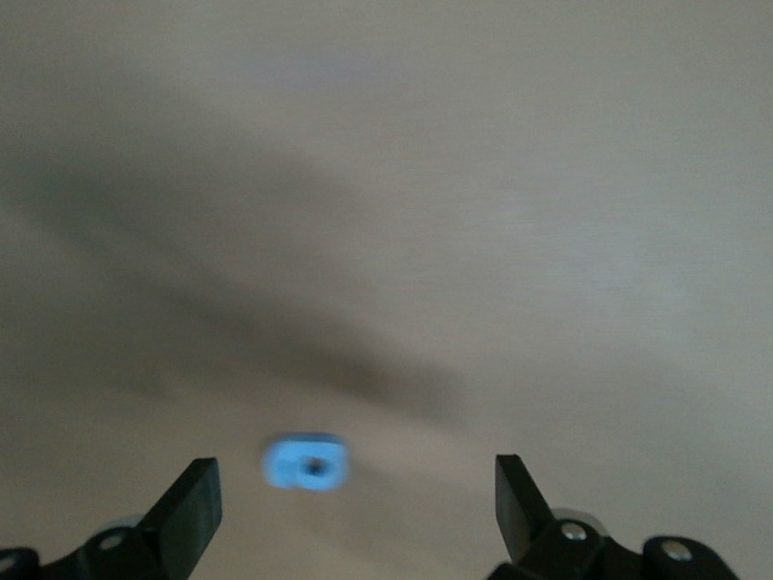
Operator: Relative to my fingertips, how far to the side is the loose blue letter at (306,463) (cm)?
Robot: left: 2.6 centimeters
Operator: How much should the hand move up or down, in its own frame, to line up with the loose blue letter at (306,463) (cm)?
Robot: down: 2.2 centimeters
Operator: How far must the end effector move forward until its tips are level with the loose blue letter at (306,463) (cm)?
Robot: 4.2 centimeters
